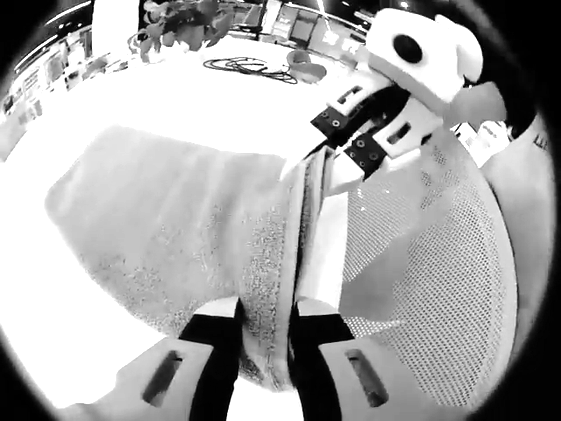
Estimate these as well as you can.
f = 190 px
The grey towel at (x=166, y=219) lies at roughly 15 cm from the camera.
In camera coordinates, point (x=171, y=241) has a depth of 14 cm.
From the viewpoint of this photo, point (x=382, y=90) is 11 cm away.
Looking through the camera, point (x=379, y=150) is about 11 cm away.
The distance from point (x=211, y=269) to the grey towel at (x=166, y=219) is 6 cm.
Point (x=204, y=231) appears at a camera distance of 15 cm.
